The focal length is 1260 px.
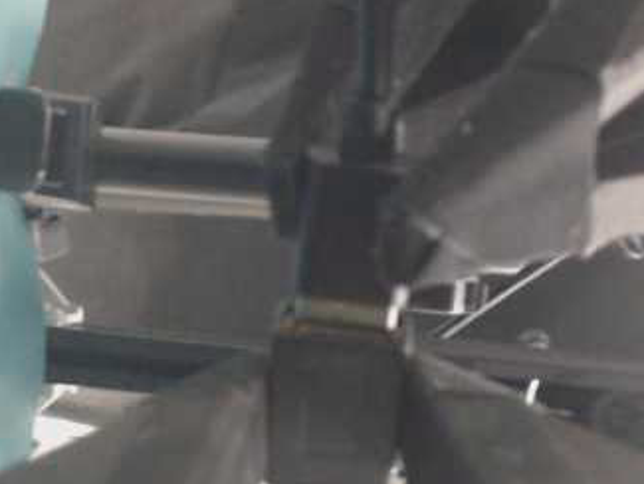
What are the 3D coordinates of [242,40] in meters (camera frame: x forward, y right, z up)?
(0.886, -0.055, 0.140)

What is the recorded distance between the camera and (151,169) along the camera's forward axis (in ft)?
1.59

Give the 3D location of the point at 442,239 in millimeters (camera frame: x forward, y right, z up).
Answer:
(152, 15, 0)

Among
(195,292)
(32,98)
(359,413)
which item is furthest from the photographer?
(195,292)

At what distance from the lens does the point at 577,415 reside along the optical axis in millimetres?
417

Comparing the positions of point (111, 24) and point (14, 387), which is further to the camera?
point (111, 24)

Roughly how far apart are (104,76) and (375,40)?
723 mm

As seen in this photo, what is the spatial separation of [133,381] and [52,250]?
92 mm

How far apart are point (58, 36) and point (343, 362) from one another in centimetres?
76.4

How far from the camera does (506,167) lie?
140mm

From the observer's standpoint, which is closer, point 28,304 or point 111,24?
point 28,304

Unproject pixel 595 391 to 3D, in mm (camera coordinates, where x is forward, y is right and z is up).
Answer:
(415, 90, -49)

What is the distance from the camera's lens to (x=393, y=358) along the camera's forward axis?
154 mm

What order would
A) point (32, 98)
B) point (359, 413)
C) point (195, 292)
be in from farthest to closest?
1. point (195, 292)
2. point (32, 98)
3. point (359, 413)

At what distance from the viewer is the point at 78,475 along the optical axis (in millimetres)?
94

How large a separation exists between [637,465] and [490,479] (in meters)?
0.01

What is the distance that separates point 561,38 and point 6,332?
1.078 ft

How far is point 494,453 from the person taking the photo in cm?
10.3

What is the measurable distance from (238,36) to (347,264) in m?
0.74

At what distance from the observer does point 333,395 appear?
15.5 centimetres

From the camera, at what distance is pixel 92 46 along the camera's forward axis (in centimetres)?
87.5

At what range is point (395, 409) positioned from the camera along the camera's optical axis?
0.508 ft

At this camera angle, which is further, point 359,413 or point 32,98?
point 32,98
